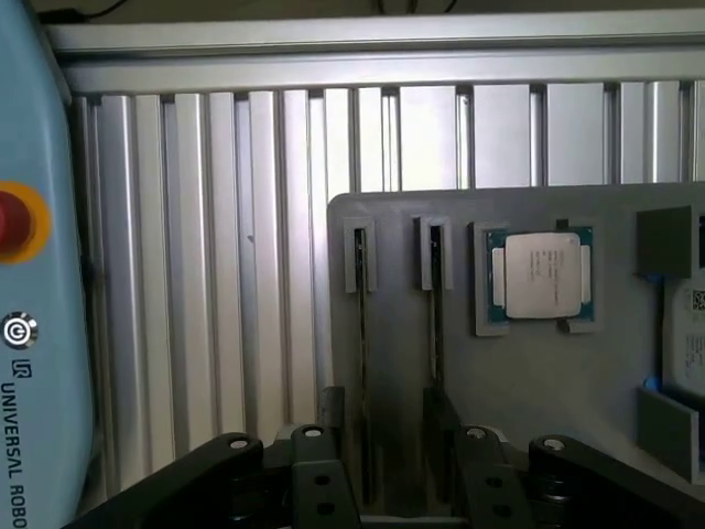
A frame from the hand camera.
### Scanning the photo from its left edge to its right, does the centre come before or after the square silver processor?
before

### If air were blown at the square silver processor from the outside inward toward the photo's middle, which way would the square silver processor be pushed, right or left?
left

